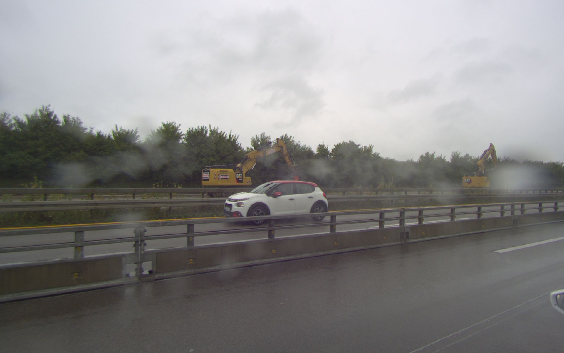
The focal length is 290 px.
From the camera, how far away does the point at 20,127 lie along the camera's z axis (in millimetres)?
28851

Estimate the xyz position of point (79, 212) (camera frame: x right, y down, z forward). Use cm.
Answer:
(-759, 122, 1075)

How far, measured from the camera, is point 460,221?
8.58 meters

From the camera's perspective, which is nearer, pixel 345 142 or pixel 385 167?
pixel 345 142

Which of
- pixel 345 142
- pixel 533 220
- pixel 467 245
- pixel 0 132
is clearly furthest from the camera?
pixel 345 142

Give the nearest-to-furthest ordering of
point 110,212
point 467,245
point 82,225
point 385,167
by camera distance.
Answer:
point 467,245 < point 82,225 < point 110,212 < point 385,167

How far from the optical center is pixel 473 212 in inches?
365

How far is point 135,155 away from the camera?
110 ft

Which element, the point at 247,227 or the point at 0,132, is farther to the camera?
the point at 0,132

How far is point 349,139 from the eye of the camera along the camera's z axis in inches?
1970

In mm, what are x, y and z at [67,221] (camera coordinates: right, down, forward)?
(-7379, 1385, 9843)

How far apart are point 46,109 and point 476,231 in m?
38.5

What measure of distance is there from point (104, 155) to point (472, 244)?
34.3 metres

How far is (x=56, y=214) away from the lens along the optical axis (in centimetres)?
962

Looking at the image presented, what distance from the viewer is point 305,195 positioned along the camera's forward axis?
10.7 m

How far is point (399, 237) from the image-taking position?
23.9 ft

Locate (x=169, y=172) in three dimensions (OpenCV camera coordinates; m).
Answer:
(-13.59, -0.65, 34.26)

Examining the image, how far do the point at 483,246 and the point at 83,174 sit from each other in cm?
3486

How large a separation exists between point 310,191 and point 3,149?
1284 inches

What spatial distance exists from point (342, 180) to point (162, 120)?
1114 inches

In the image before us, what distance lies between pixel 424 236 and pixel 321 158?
39.7m

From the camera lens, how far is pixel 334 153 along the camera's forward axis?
49.9m
